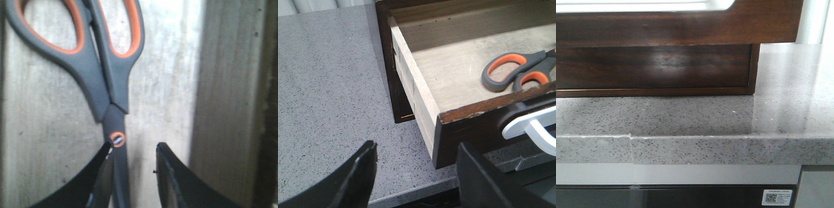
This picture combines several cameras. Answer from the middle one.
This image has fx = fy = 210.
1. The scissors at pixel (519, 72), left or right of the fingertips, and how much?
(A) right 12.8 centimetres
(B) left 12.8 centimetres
A
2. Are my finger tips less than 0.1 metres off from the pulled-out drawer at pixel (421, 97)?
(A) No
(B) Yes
B
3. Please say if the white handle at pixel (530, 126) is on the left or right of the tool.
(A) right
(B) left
A
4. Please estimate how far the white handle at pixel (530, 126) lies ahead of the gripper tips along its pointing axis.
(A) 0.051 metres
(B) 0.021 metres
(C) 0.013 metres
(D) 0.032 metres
A
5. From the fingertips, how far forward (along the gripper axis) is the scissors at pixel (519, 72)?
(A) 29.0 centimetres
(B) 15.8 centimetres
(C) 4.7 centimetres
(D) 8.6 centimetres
B
